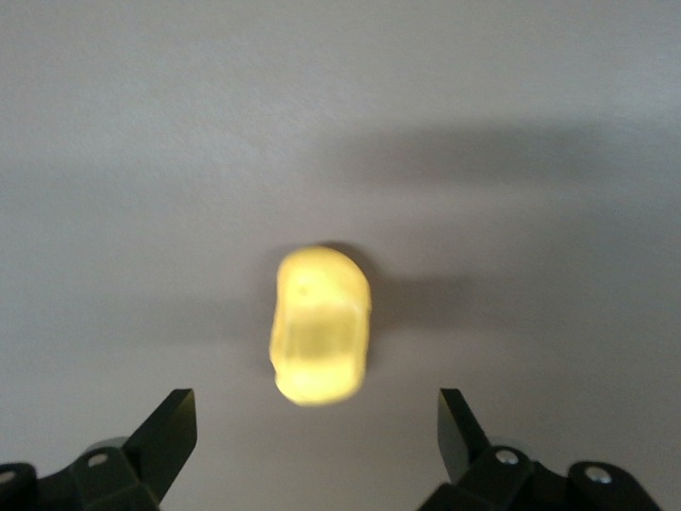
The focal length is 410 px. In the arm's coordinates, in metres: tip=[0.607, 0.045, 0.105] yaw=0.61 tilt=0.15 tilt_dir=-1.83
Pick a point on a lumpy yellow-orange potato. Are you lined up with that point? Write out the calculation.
Lumpy yellow-orange potato: pixel (320, 329)
Going straight down, the gripper lands at: (335, 360)
Offset right in the picture ~ -0.007 m
Offset up in the picture ~ 0.017 m
Picture right, in the arm's axes = (cos(yaw), sin(yaw)) = (cos(0.61), sin(0.61)) = (0.820, 0.573)
Picture up, in the arm's axes = (-sin(yaw), cos(yaw)) = (-0.573, 0.820)
Move = offset right * picture right + offset up * picture up = -0.007 * (0.820, 0.573) + 0.017 * (-0.573, 0.820) = (-0.015, 0.010) m
New position = tip + move = (0.607, 0.045) + (-0.015, 0.010) = (0.592, 0.055) m
Distance to move = sqrt((-0.015)**2 + 0.010**2) = 0.018 m
Lined up (within 0.02 m)? 0.018 < 0.02, so yes
